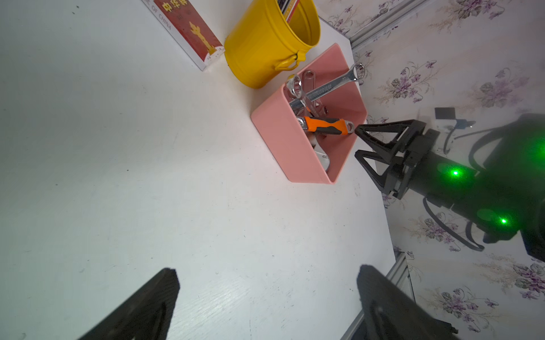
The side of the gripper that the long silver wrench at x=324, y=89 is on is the right.
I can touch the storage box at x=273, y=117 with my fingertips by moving 0.2 inches right, 0.9 inches up and 8.6 inches forward.
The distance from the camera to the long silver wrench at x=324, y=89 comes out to 14.7 inches.
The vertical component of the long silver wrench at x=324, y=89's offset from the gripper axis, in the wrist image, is 1.9 inches up.
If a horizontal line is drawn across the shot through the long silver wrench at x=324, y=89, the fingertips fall below it.
